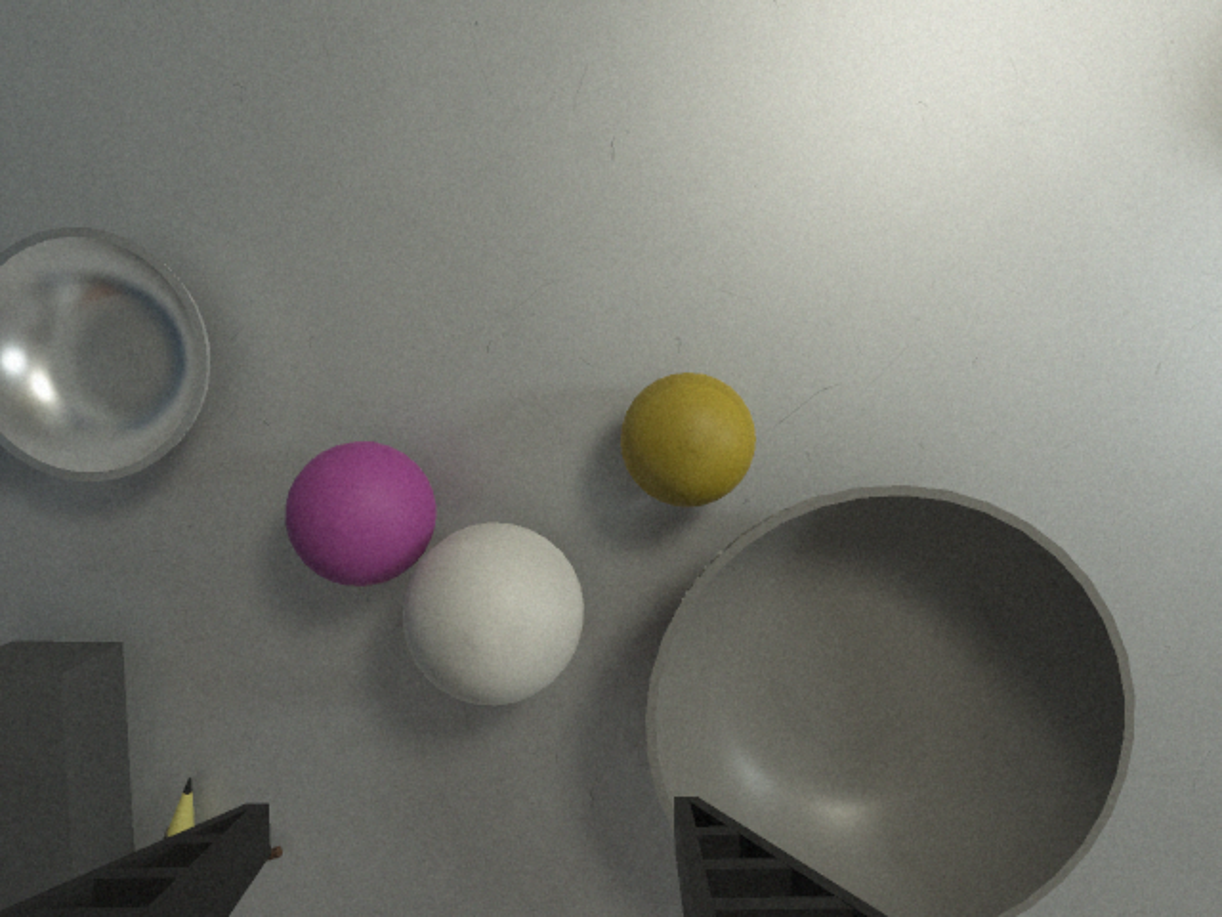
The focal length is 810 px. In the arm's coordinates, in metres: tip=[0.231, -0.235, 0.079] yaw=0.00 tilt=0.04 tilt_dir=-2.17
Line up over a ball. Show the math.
Ball: at (493, 614)
Spot straight below the gripper: (531, 655)
Error right in the picture ≈ -0.010 m
Error up in the picture ≈ 0.014 m
Picture right, in the arm's axes = (cos(yaw), sin(yaw)) = (cos(0.00), sin(0.00)) = (1.000, 0.000)
Picture up, in the arm's axes = (-sin(yaw), cos(yaw)) = (0.000, 1.000)
Move = error right × picture right + error up × picture up = -0.010 × (1.000, 0.000) + 0.014 × (0.000, 1.000) = (-0.010, 0.014) m
Target = tip + move = (0.231, -0.235) + (-0.010, 0.014) = (0.221, -0.221) m
Length of the move = √((-0.010)² + 0.014²) = 0.017 m
Lined up already (within 0.02 m)? 0.017 < 0.02, so yes
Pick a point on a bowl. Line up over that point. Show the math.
Bowl: at (900, 700)
Spot straight below the gripper: (531, 655)
Error right in the picture ≈ 0.122 m
Error up in the picture ≈ -0.033 m
Picture right, in the arm's axes = (cos(yaw), sin(yaw)) = (cos(0.00), sin(0.00)) = (1.000, 0.000)
Picture up, in the arm's axes = (-sin(yaw), cos(yaw)) = (0.000, 1.000)
Move = error right × picture right + error up × picture up = 0.122 × (1.000, 0.000) + (-0.033) × (0.000, 1.000) = (0.122, -0.033) m
Target = tip + move = (0.231, -0.235) + (0.122, -0.033) = (0.353, -0.268) m
Length of the move = √(0.122² + (-0.033)²) = 0.126 m
Lined up already (within 0.02 m)? 0.126 ≥ 0.02, so no
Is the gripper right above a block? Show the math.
Block: at (62, 765)
Spot straight below the gripper: (531, 655)
Error right in the picture ≈ -0.156 m
Error up in the picture ≈ -0.042 m
Picture right, in the arm's axes = (cos(yaw), sin(yaw)) = (cos(0.00), sin(0.00)) = (1.000, 0.000)
Picture up, in the arm's axes = (-sin(yaw), cos(yaw)) = (0.000, 1.000)
Move = error right × picture right + error up × picture up = -0.156 × (1.000, 0.000) + (-0.042) × (0.000, 1.000) = (-0.156, -0.042) m
Target = tip + move = (0.231, -0.235) + (-0.156, -0.042) = (0.075, -0.277) m
Length of the move = √((-0.156)² + (-0.042)²) = 0.162 m
Lined up (within 0.02 m)? 0.162 ≥ 0.02, so no
